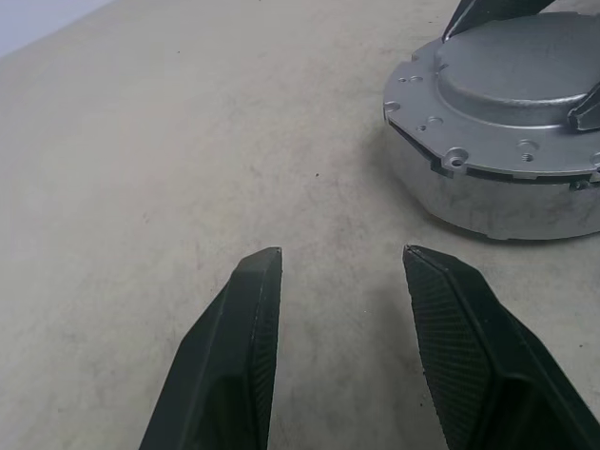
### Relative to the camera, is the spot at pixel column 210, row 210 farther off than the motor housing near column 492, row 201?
Yes.

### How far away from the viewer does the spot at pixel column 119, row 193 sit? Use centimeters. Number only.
17.0

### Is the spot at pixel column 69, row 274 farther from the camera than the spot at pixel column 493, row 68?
Yes.

